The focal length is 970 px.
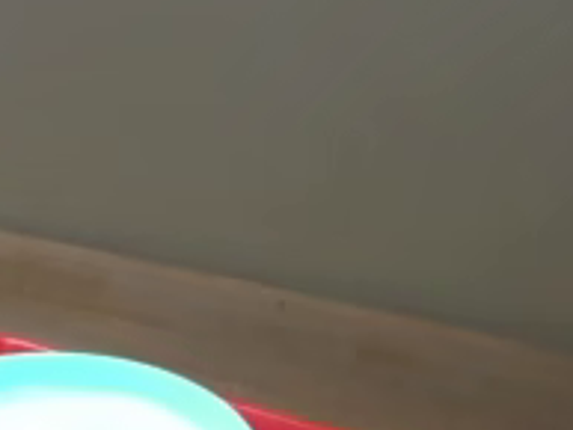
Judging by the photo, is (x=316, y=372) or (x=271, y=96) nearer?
(x=316, y=372)

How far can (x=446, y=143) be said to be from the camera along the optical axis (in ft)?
2.00

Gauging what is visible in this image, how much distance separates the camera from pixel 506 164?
604 millimetres

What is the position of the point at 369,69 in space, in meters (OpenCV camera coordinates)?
(0.050, -0.088, 0.607)

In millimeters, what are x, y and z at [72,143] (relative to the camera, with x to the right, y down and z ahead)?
(-151, -50, 672)

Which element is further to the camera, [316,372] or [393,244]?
[393,244]

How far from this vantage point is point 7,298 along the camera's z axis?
23.30 inches

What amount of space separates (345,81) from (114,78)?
0.16 metres

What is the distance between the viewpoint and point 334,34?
60.6 centimetres

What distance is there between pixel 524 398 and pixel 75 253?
31.8 cm

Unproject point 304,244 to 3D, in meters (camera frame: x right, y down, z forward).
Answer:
(0.011, 0.021, 0.651)

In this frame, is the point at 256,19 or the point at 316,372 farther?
the point at 256,19

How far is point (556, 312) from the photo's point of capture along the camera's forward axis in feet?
2.04

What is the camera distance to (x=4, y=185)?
695 mm

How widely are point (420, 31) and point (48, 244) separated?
0.972 ft

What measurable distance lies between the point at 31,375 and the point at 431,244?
27.7cm

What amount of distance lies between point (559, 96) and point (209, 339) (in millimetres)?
250

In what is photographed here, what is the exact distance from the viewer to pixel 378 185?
627 millimetres

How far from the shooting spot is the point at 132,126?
657mm

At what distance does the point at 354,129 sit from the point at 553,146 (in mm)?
120

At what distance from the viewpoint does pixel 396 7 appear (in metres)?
0.59
